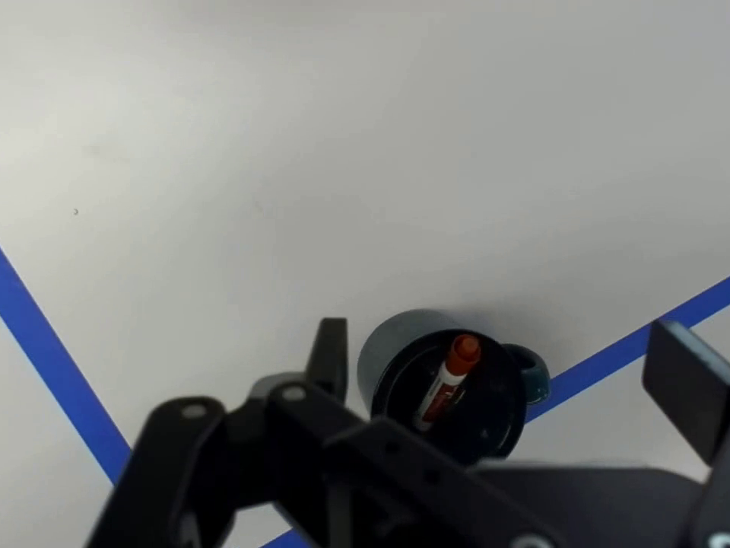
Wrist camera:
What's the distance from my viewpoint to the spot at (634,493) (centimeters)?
8.8
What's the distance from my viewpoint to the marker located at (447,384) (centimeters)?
35.6
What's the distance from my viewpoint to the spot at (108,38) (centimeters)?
37.2
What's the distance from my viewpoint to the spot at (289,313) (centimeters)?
41.7
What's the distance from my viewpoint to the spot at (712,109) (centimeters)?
44.6
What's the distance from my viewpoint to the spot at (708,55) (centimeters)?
43.8
